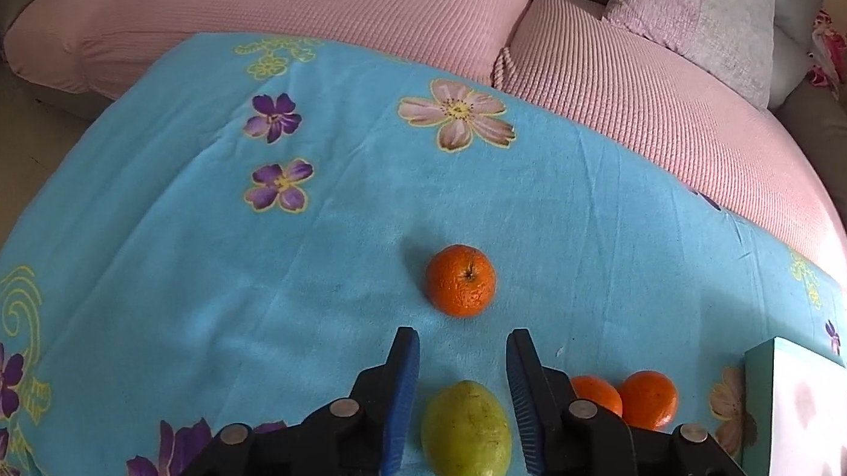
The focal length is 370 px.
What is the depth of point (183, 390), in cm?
12.6
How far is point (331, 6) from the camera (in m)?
0.35
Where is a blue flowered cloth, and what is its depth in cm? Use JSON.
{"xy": [232, 244], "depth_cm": 17.3}
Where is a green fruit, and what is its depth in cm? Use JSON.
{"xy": [467, 443], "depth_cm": 11.7}
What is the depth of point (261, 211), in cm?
18.8
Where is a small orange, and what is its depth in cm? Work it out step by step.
Position in the image: (460, 277)
Opposite edges: (461, 244), (461, 317)
Size in the image = 317 - 244 = 73 px
Actual size ≈ 3.6 cm
Depth = focal length · actual size / size in the image = 370 · 3.6 / 73 = 18.2 cm
